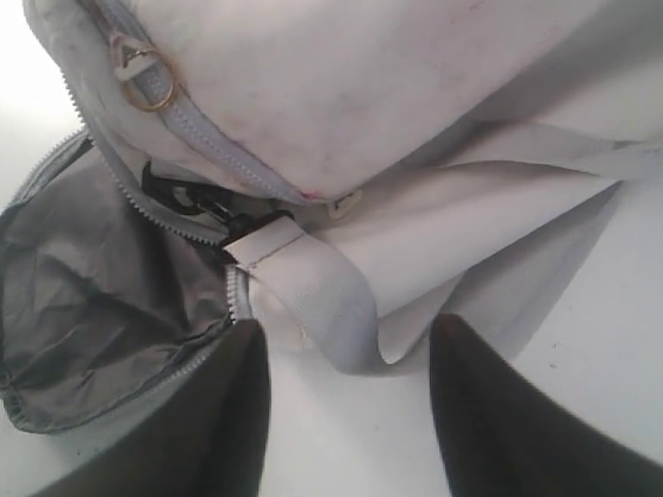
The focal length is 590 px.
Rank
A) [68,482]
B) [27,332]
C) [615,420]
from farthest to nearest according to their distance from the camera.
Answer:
1. [27,332]
2. [615,420]
3. [68,482]

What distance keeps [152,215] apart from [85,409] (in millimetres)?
119

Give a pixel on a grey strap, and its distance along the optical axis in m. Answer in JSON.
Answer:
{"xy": [316, 293], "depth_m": 0.260}

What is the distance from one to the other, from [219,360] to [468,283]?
8.67 inches

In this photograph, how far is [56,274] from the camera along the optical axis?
15.57 inches

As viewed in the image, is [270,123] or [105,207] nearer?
[270,123]

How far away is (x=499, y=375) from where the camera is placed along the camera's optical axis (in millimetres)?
92

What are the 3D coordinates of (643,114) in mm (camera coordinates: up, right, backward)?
(66, 153, -287)

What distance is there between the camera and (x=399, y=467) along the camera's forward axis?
28.9 centimetres

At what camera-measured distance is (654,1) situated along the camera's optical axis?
29.5 centimetres

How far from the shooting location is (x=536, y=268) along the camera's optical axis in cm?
29.3

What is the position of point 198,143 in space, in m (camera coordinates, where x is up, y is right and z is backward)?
(0.051, -0.065, -0.283)

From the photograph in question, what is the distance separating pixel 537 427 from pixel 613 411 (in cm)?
21.9

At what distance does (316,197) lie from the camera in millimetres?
283

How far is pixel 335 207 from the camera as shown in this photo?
0.322 meters

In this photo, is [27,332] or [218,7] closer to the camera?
[218,7]

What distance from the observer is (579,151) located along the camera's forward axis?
11.06 inches

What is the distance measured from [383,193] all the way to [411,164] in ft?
0.075
